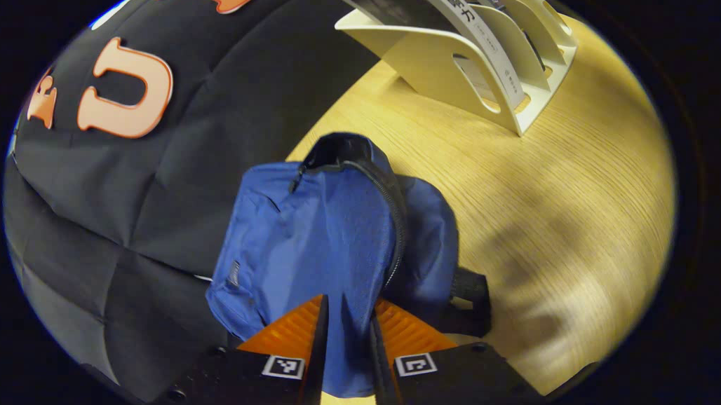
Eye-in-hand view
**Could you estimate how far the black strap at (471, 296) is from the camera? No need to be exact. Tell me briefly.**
Approximately 6 inches.

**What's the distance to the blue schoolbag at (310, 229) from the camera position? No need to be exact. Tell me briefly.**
Maybe 10 inches.

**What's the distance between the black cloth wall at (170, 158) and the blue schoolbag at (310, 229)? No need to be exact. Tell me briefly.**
Around 21 inches.

